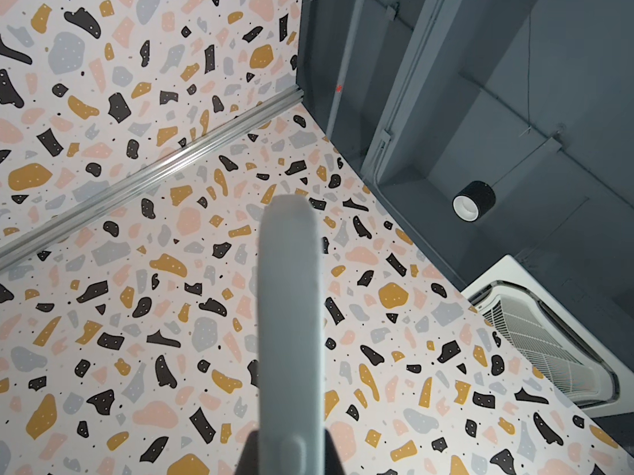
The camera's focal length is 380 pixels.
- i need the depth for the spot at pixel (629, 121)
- 2261 mm
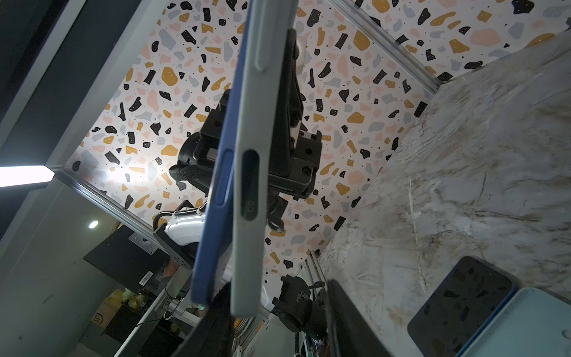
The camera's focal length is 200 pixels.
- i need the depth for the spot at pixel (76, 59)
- 1774 mm
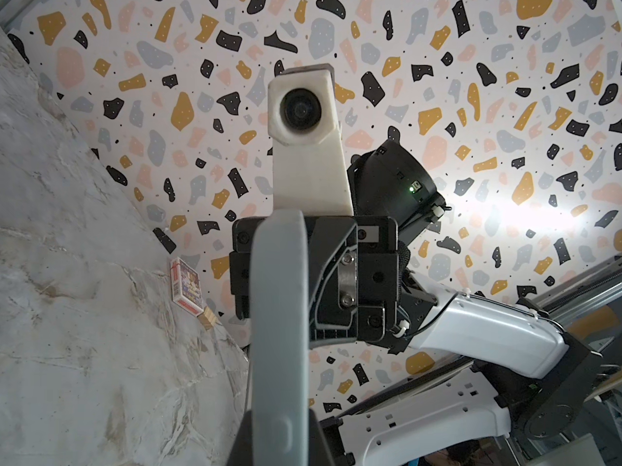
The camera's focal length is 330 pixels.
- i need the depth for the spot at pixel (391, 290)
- 198 mm
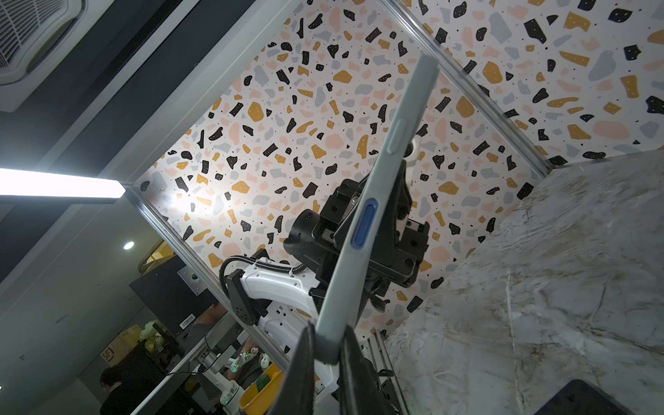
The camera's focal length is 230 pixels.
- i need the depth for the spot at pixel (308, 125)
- 811 mm
